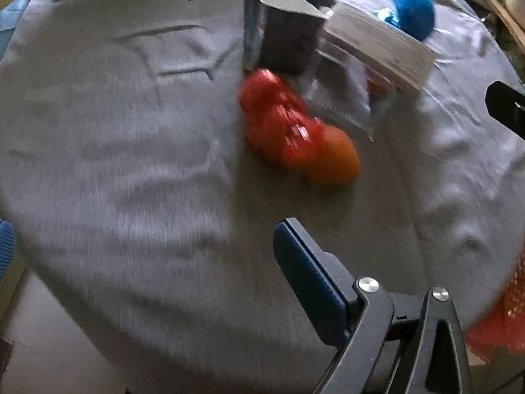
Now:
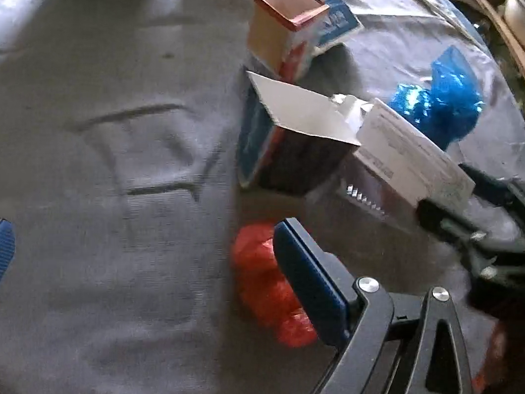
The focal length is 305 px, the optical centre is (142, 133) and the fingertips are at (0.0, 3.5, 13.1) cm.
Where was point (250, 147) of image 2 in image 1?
[249, 37]
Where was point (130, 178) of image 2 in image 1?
[159, 66]
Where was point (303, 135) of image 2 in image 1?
[283, 11]
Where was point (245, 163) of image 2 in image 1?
[247, 51]
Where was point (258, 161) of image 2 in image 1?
[255, 45]
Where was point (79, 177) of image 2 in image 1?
[117, 68]
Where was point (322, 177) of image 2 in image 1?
[306, 55]
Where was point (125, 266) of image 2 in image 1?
[151, 123]
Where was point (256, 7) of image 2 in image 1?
out of view
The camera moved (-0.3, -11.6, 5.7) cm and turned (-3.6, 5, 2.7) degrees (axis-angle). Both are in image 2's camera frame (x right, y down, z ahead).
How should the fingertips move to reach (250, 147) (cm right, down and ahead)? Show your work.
In image 1: (249, 37)
Lens distortion: too large to triangulate
Estimated depth ≈ 19.5 cm
Right of the camera ≈ 7.2 cm
Down from the camera ≈ 1.0 cm
From the fingertips = (right, down, depth) - fingertips = (7.2, 1.0, 19.5) - (0.0, 3.5, 13.1) = (7.2, -2.5, 6.4) cm
If I closed now, would that point be between the fingertips? no
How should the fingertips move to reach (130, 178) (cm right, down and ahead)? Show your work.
In image 1: (159, 66)
Lens distortion: small
Without the rotation = (159, 66) rotated by (3.6, -5, -2.7) degrees = (129, 46)
Disparity in y = 46 - 178 = -132 px
Pixels from centre = 46 - 133 = -87 px
Depth = (focal length * move down - pixels from centre * move ahead) / disparity = (305 * (-11.6) - (-87) * 5.7) / (-132) = (-3538 - (-495.9)) / (-132) = -3042.1 / (-132) = 23.0 cm
Right of the camera = (x - centre x) * depth / focal length = (130 - 142) * 23.0 / 305 = -0.9 cm
Down from the camera = (y - centre y) * depth / focal length = (178 - 133) * 23.0 / 305 = 3.4 cm
From the fingertips = (right, down, depth) - fingertips = (-0.9, 3.4, 23.0) - (0.0, 3.5, 13.1) = (-0.9, -0.1, 9.9) cm
If I closed now, would that point be between the fingertips? no
